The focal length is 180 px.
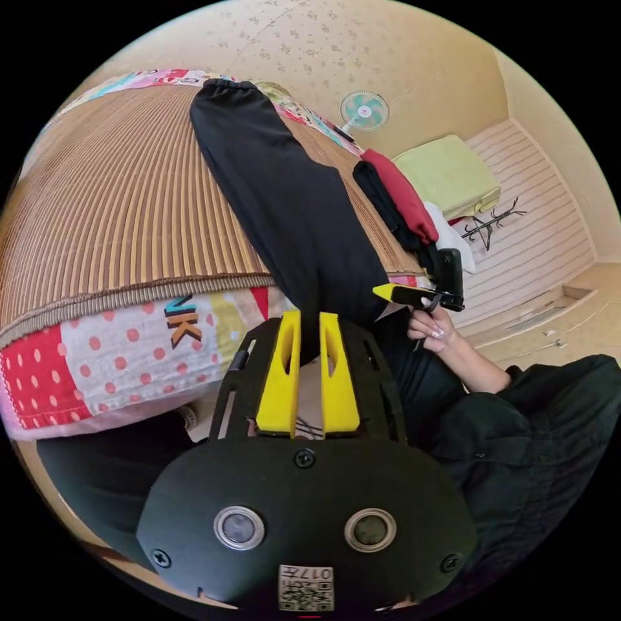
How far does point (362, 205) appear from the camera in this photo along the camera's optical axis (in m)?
0.417

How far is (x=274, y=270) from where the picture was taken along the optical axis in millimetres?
152

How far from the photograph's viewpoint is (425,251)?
1.874 feet

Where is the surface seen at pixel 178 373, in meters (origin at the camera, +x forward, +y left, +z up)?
(0.105, 0.094, -0.040)

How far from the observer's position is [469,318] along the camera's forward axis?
1.643 metres

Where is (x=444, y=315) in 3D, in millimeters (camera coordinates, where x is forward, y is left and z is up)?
(254, -218, 0)

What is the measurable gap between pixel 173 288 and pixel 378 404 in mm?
133

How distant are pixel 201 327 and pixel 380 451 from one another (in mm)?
124

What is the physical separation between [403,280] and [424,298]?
0.534 feet

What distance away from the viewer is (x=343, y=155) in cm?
58.0

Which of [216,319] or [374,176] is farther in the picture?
[374,176]

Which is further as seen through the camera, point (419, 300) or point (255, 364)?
point (419, 300)

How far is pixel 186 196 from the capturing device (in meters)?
0.120

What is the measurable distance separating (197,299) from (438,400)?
0.459 meters

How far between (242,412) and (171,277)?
0.312ft

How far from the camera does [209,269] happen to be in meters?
0.117

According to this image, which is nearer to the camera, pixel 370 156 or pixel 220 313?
pixel 220 313

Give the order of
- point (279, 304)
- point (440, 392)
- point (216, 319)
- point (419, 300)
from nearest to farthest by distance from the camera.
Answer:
1. point (216, 319)
2. point (279, 304)
3. point (419, 300)
4. point (440, 392)

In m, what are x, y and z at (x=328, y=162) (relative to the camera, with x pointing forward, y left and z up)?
(0.423, -0.047, 0.449)

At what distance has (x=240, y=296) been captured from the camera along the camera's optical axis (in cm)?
13.4

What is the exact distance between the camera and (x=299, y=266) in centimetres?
18.1

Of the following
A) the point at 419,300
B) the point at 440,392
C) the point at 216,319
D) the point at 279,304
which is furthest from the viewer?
the point at 440,392
